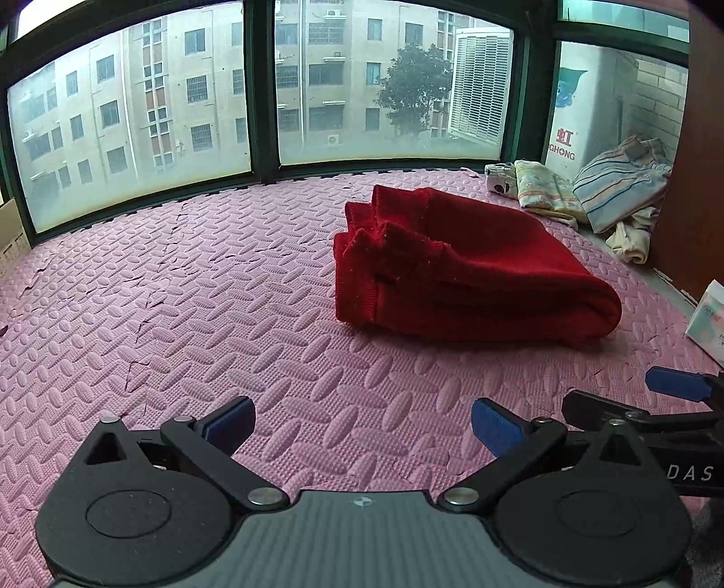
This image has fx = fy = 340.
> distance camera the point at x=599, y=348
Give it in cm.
25.1 centimetres
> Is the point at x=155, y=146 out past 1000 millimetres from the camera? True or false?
false
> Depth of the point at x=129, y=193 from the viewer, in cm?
53.9 centimetres
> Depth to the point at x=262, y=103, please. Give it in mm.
504 millimetres
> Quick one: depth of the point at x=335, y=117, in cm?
59.4 centimetres
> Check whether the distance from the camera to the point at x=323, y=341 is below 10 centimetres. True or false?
false
